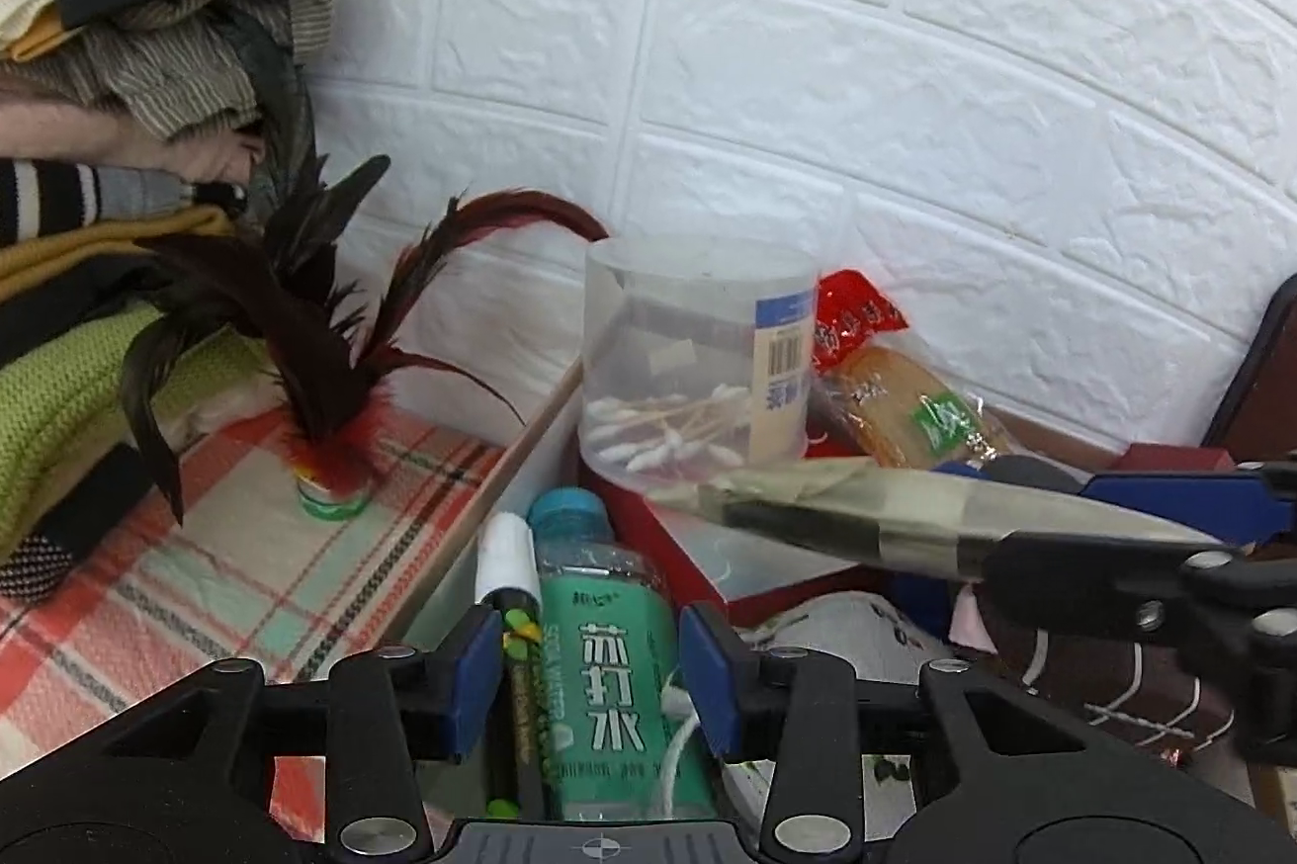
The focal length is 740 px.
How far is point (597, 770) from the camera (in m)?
0.172
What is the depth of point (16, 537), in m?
0.240
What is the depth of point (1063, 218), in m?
0.261
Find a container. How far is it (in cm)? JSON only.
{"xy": [700, 327], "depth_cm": 23.9}
